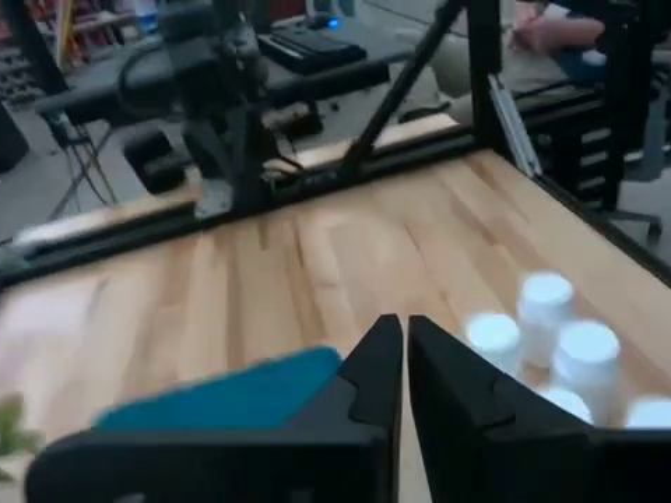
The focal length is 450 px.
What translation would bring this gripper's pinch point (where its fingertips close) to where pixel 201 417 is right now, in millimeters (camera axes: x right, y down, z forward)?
(-126, 116, 267)

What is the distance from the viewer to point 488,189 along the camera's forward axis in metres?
0.710

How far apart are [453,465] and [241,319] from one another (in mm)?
517

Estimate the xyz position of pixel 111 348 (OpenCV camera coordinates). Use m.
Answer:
(-0.276, 0.120, 0.572)

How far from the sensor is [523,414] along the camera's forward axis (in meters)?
0.059

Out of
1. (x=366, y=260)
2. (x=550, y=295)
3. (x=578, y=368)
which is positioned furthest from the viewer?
(x=366, y=260)

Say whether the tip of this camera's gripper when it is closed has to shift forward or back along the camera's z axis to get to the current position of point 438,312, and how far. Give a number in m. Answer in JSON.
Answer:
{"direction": "forward", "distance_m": 0.388}

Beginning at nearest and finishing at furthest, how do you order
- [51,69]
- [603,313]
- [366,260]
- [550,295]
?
1. [550,295]
2. [603,313]
3. [366,260]
4. [51,69]

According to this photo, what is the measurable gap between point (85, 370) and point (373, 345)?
563 mm

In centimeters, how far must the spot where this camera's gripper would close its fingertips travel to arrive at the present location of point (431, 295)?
42.7

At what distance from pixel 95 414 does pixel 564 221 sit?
607mm

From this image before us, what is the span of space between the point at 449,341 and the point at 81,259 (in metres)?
0.802

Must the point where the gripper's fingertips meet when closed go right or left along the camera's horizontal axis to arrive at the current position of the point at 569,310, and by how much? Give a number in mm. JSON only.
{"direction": "right", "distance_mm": 173}

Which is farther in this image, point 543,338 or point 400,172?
point 400,172

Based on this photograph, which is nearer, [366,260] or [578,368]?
[578,368]

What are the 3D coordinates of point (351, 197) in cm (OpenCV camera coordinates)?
(2.9, -9.2, 78.0)

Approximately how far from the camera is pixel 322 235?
69.5cm

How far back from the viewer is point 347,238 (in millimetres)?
672

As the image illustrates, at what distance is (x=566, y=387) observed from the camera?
0.300 meters

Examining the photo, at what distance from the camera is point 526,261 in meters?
0.538

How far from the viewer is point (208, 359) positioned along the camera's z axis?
1.690 ft

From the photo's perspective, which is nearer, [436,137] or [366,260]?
[366,260]

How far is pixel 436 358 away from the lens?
0.261 ft

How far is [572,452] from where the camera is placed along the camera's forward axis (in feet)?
0.120

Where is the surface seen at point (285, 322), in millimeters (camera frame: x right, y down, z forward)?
(-58, 84, 543)

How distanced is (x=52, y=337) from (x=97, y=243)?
21.1cm

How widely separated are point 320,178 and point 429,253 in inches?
10.69
